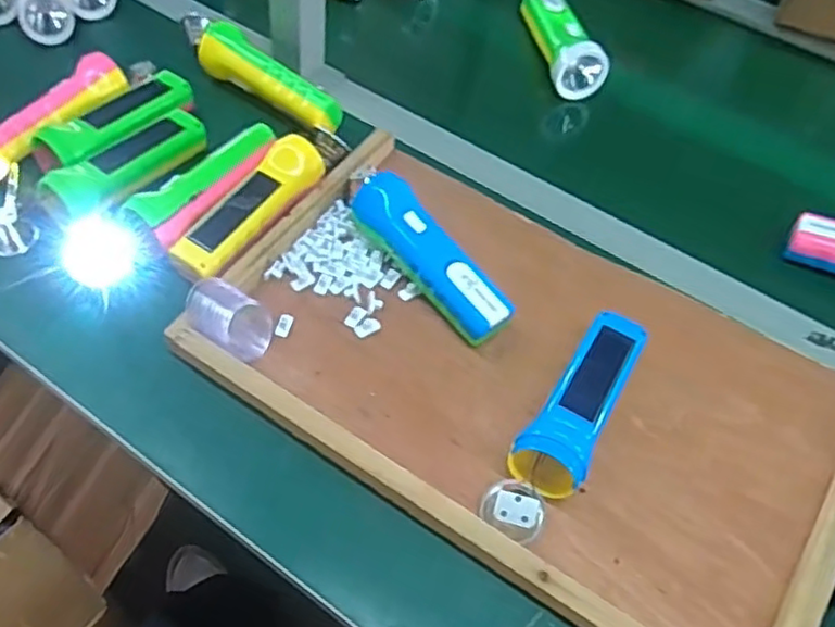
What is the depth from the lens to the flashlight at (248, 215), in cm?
58.2
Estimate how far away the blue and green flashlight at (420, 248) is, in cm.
55.9
